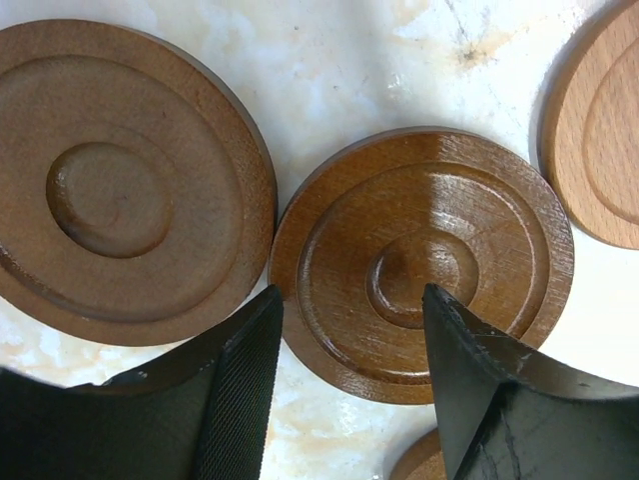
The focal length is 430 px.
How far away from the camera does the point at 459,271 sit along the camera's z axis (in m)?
0.149

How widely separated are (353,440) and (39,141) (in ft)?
0.559

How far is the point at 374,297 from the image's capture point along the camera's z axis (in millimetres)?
154

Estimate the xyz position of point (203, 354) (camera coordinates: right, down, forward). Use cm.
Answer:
(-2.3, 2.3, 8.8)

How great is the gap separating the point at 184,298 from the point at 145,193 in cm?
4.0

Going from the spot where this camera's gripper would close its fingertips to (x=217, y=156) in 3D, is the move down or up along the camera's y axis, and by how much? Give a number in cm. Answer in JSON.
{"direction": "up", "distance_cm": 4.6}

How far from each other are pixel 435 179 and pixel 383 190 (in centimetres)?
1.7

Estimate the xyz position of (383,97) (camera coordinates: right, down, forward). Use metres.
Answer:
(0.021, -0.046, 0.139)

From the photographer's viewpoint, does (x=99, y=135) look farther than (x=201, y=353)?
Yes

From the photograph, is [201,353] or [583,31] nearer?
[201,353]

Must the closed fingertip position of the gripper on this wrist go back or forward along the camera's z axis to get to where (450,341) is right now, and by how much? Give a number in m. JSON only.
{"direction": "back", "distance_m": 0.045}

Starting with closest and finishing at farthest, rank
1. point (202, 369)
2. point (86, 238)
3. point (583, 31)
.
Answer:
point (202, 369) < point (583, 31) < point (86, 238)

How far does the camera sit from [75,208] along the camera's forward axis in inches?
5.94

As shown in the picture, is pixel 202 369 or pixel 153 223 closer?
pixel 202 369

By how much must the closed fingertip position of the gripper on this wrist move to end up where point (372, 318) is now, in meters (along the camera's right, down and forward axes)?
(0.008, 0.009, 0.009)

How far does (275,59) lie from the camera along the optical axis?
0.448ft

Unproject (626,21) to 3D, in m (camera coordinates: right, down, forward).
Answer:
(0.093, -0.066, 0.122)

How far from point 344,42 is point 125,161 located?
8.0 centimetres

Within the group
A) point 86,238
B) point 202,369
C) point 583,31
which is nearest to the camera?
point 202,369

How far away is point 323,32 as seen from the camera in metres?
0.133

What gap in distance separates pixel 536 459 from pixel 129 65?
0.455ft

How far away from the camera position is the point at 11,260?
156mm

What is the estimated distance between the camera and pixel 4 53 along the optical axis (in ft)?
0.425

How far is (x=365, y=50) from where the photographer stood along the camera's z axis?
0.134 metres

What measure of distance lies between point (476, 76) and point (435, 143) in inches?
1.08

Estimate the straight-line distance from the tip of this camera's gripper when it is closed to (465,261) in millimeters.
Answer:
41

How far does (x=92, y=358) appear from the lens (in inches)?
7.29
